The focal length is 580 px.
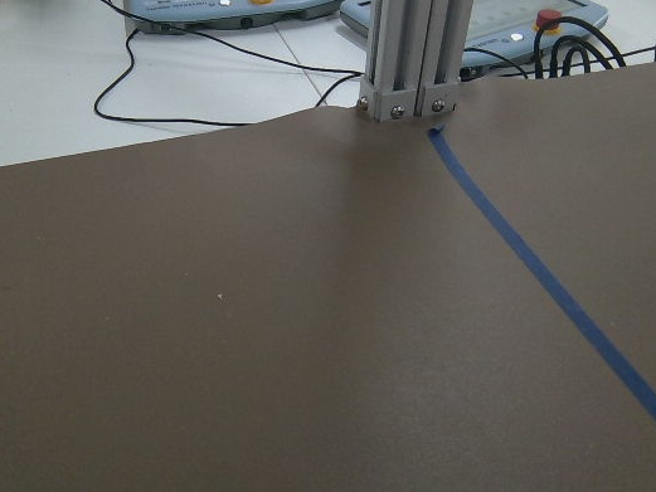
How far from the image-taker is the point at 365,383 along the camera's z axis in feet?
0.902

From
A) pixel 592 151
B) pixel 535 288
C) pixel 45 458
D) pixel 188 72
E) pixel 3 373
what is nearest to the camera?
pixel 45 458

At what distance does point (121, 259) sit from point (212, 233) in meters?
0.054

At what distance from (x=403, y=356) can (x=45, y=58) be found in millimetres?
606

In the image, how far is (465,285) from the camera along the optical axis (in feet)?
1.056

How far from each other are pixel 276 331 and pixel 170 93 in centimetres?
41.7

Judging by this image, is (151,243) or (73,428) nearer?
(73,428)

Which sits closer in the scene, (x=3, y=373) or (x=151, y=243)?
(x=3, y=373)

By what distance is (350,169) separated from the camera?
0.393 m

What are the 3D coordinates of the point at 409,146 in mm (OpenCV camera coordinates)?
(58, -70, 414)

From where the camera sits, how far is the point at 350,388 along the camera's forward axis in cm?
27.2

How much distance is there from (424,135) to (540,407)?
0.219 metres

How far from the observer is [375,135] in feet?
1.388

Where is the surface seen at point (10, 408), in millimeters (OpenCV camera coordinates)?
(-143, 73, 257)

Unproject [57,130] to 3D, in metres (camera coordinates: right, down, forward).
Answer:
(-0.270, -0.116, 0.568)

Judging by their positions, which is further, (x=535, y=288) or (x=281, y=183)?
(x=281, y=183)

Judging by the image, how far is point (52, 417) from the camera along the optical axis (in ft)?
0.837

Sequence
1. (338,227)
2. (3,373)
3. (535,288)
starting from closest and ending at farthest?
(3,373), (535,288), (338,227)

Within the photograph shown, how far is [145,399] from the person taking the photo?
26.4cm

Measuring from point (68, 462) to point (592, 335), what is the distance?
252 millimetres

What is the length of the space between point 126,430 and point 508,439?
0.165 metres

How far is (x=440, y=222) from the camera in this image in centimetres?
35.9

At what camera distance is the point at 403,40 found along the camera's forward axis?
0.398 m
